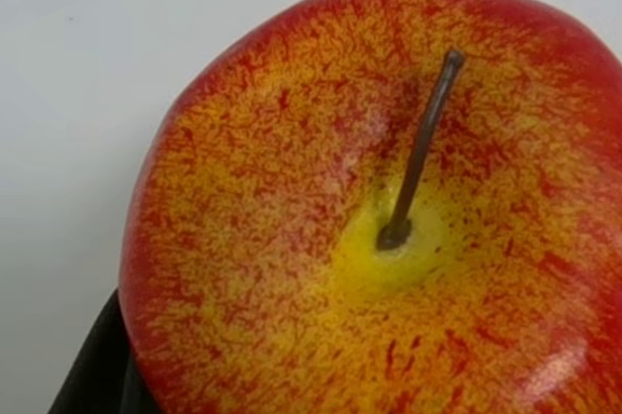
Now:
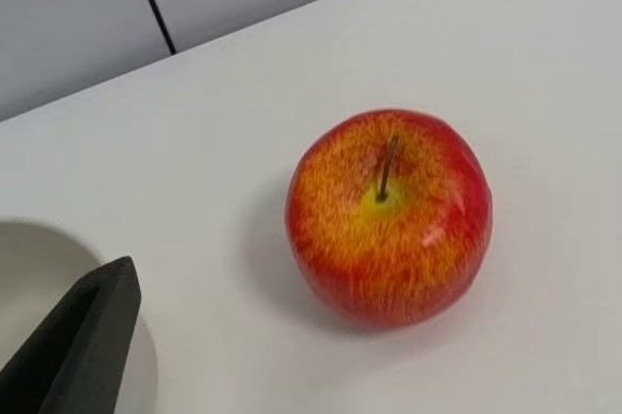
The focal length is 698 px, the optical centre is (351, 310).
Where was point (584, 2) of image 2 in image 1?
out of view
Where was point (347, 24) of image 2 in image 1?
out of view
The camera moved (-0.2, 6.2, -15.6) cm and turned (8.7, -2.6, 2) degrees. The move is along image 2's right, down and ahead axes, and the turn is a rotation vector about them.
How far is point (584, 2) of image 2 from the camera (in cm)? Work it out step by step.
Same point in image 1: out of view, so can't triangulate
Depth by eye ≈ 36.0 cm
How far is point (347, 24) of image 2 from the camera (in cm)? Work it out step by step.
Same point in image 1: out of view, so can't triangulate
Depth by eye ≈ 36.7 cm
